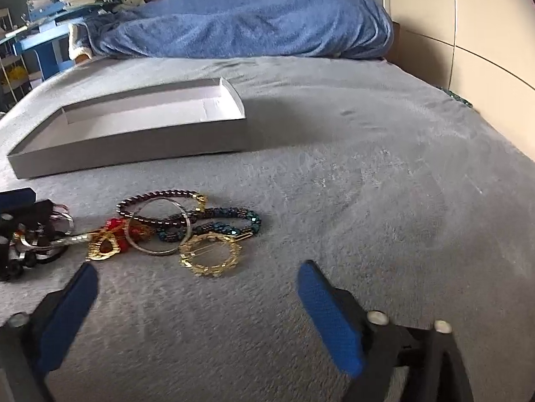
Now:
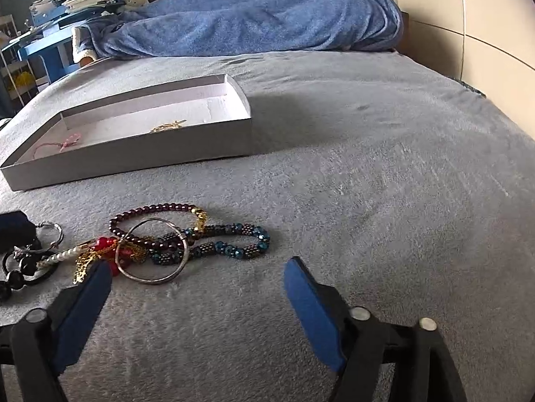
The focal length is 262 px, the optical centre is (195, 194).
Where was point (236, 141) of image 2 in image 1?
[231, 139]
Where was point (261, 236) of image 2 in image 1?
[254, 219]
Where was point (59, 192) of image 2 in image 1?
[66, 180]
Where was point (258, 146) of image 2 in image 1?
[250, 143]
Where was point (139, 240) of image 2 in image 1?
[147, 220]
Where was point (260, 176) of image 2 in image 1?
[252, 169]
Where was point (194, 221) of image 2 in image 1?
[195, 205]
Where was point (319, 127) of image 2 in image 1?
[306, 129]
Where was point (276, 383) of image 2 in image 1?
[272, 336]
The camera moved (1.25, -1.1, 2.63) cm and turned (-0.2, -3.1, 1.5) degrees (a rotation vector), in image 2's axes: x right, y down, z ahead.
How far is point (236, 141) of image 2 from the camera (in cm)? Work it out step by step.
Same point in image 1: (231, 139)
Lens distortion: small
Corrected for the turn = (231, 139) rotated by (0.2, 3.1, -1.5) degrees = (244, 136)
Parallax in x = 244 - 236 = 8 px, too small to triangulate
Estimated depth ≈ 23.5 cm
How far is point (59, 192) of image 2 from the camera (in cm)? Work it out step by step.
Same point in image 1: (66, 180)
Lens distortion: too large to triangulate
Estimated depth ≈ 25.1 cm
